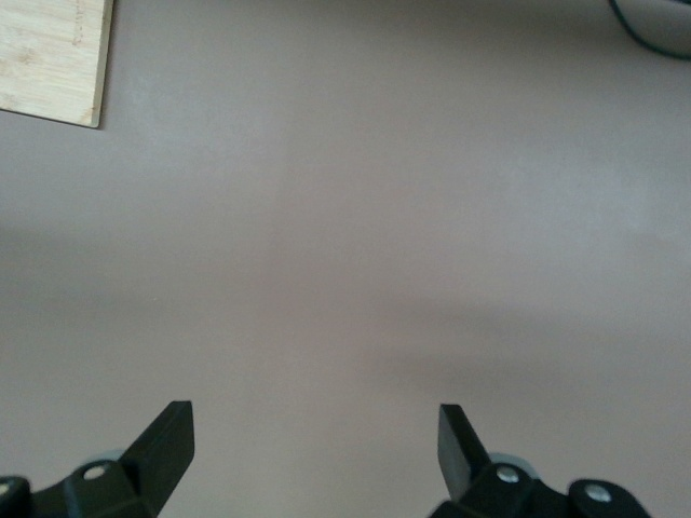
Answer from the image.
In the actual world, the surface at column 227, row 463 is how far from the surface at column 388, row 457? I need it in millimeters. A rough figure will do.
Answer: 228 millimetres
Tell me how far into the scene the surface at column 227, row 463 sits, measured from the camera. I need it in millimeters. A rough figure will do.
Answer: 588 millimetres
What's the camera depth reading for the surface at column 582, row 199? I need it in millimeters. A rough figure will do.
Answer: 550 millimetres
